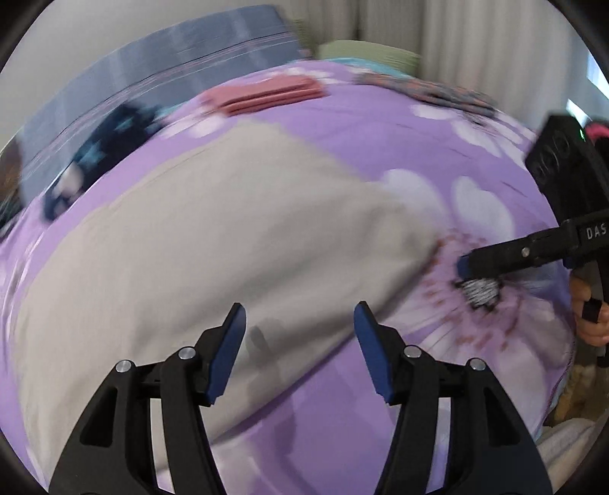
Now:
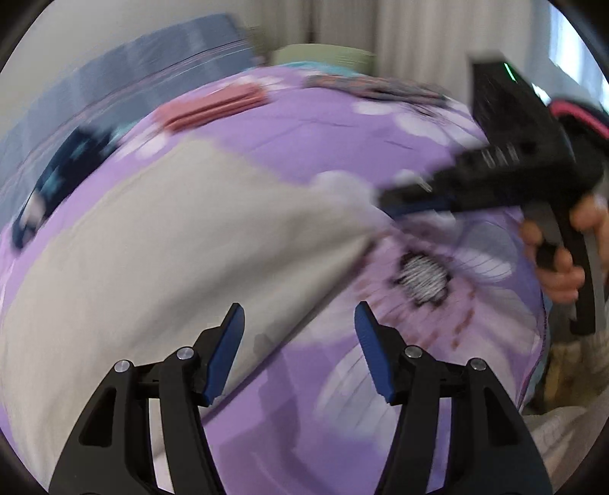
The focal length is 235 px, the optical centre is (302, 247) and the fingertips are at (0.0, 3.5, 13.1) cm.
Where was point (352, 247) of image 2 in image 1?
[422, 246]
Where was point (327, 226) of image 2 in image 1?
[399, 224]
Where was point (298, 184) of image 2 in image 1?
[368, 179]
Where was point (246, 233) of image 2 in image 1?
[312, 223]
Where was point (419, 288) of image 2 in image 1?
[476, 293]
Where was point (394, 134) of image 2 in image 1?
[453, 141]
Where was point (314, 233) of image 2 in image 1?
[387, 230]
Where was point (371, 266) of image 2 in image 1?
[437, 267]
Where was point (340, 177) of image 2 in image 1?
[409, 177]
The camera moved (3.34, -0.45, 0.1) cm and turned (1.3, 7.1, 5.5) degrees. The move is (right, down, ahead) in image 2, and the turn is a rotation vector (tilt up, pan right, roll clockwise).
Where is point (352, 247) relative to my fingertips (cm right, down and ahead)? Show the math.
Same point in image 1: (422, 246)
Lens distortion: too large to triangulate
Estimated depth ≈ 17.2 cm
Right of the camera ≈ 3.8 cm
Down from the camera ≈ -0.1 cm
Offset = (right, down, depth) − fingertips = (3.8, -0.1, 17.2) − (0.0, 3.5, 13.1) = (3.8, -3.6, 4.1) cm
Between the fingers? no
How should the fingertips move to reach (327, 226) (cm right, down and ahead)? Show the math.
Same point in image 1: (399, 224)
Lens distortion: too large to triangulate
Estimated depth ≈ 18.1 cm
Right of the camera = (x − centre x) × depth ÷ focal length = (327 − 302) × 18.1 ÷ 235 = 1.9 cm
Down from the camera = (y − centre y) × depth ÷ focal length = (226 − 247) × 18.1 ÷ 235 = -1.6 cm
Offset = (right, down, depth) − fingertips = (1.9, -1.6, 18.1) − (0.0, 3.5, 13.1) = (1.9, -5.1, 5.0) cm
Between the fingers? no
